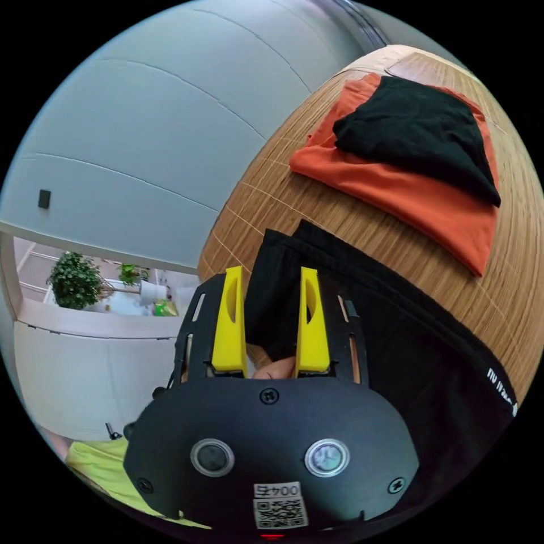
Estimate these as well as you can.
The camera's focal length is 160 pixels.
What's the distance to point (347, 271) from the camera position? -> 147 mm
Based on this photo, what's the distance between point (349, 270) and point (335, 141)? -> 158 mm
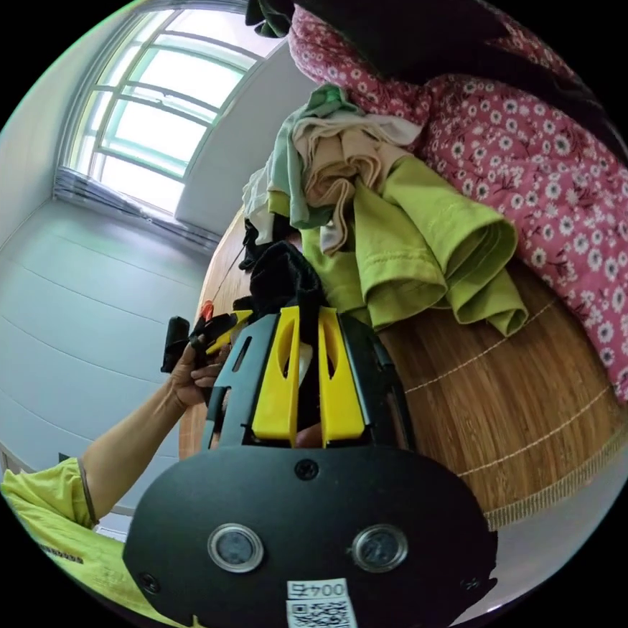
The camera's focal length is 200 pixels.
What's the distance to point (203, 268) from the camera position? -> 2296 mm
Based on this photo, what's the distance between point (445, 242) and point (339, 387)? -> 102 mm
